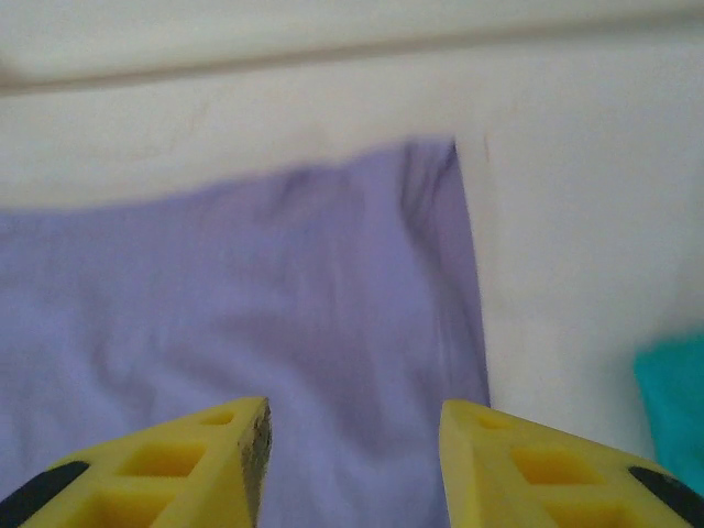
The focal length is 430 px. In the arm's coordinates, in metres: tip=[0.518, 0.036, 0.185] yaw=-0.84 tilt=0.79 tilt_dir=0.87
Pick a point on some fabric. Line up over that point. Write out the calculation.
Fabric: pixel (671, 369)
Spot straight below the gripper: (394, 409)
Gap right in the picture ≈ 0.132 m
Gap up in the picture ≈ 0.020 m
Picture right, in the arm's axes = (cos(yaw), sin(yaw)) = (cos(-0.84), sin(-0.84)) = (0.667, -0.745)
Picture up, in the arm's axes = (-sin(yaw), cos(yaw)) = (0.745, 0.667)
Move = gap right × picture right + gap up × picture up = 0.132 × (0.667, -0.745) + 0.020 × (0.745, 0.667) = (0.103, -0.085) m
Goal = tip + move = (0.518, 0.036) + (0.103, -0.085) = (0.621, -0.049) m
Length of the move = √(0.103² + (-0.085)²) = 0.134 m
Lined up already (within 0.02 m)? 0.134 ≥ 0.02, so no
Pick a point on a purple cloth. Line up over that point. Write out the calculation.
Purple cloth: pixel (314, 288)
Spot straight below the gripper: (394, 409)
Gap right in the picture ≈ -0.049 m
Gap up in the picture ≈ 0.074 m
Picture right, in the arm's axes = (cos(yaw), sin(yaw)) = (cos(-0.84), sin(-0.84)) = (0.667, -0.745)
Picture up, in the arm's axes = (-sin(yaw), cos(yaw)) = (0.745, 0.667)
Move = gap right × picture right + gap up × picture up = -0.049 × (0.667, -0.745) + 0.074 × (0.745, 0.667) = (0.022, 0.086) m
Goal = tip + move = (0.518, 0.036) + (0.022, 0.086) = (0.540, 0.122) m
Length of the move = √(0.022² + 0.086²) = 0.089 m
Lined up already (within 0.02 m)? 0.089 ≥ 0.02, so no
